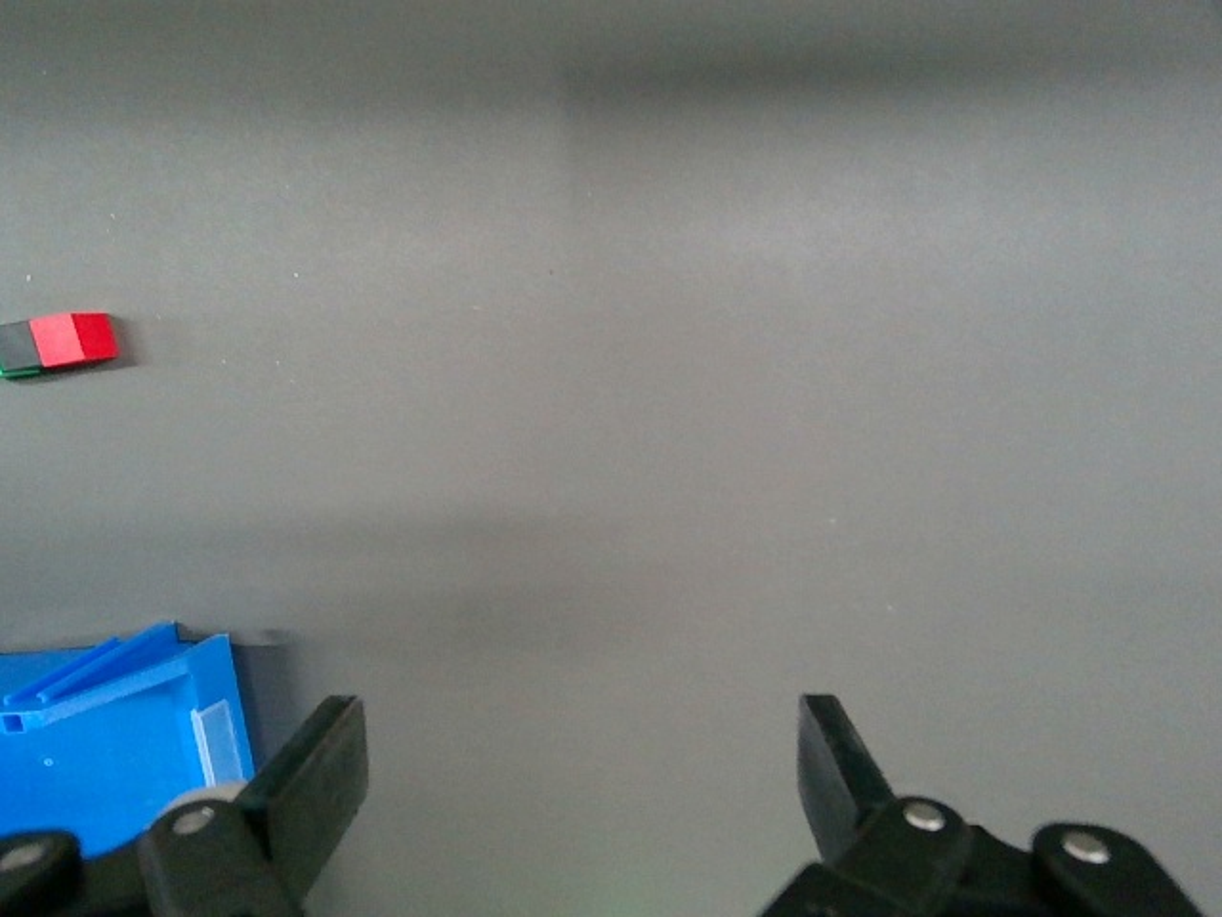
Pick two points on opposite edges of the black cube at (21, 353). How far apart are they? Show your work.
Physical size ≈ 4.4 cm
Edge pixels: (21, 321), (21, 377)
Apparent size = 377 - 321 = 56 px
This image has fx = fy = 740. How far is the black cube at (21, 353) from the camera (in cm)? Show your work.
Depth = focal length · physical size / apparent size = 740 · 4.4 / 56 = 58.1 cm
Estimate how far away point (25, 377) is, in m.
0.592
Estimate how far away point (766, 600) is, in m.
0.597
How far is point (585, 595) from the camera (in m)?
0.605
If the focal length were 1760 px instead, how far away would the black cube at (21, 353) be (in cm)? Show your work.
Depth = focal length · physical size / apparent size = 1760 · 4.4 / 56 = 138.3 cm
